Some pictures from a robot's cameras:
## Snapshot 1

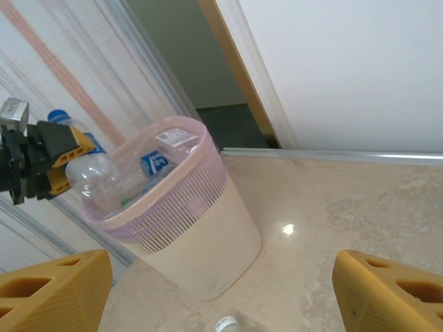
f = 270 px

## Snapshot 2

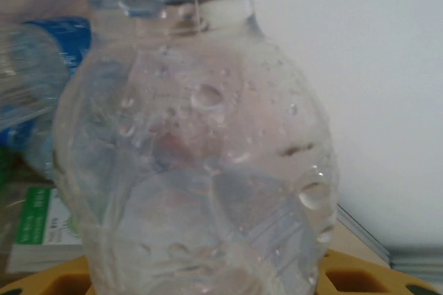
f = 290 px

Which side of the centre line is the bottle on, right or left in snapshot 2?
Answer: left
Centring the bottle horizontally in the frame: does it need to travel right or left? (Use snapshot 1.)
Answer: right
